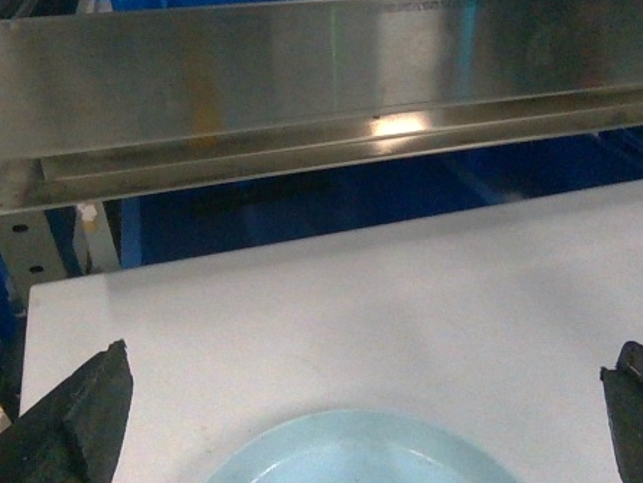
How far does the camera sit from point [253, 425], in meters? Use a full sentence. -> The distance from the camera to point [253, 425] is 0.315 meters.
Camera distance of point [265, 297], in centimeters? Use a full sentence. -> The distance from the camera to point [265, 297] is 38.9 centimeters.
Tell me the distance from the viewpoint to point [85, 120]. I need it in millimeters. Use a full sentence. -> In this image, the depth of point [85, 120] is roughly 298 millimeters.
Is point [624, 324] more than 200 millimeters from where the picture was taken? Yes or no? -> Yes.
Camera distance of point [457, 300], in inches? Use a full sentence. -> Measured from the camera, point [457, 300] is 15.5 inches away.
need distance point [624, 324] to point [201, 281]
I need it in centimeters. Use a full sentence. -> The distance separating point [624, 324] and point [201, 281] is roughly 28.5 centimeters.
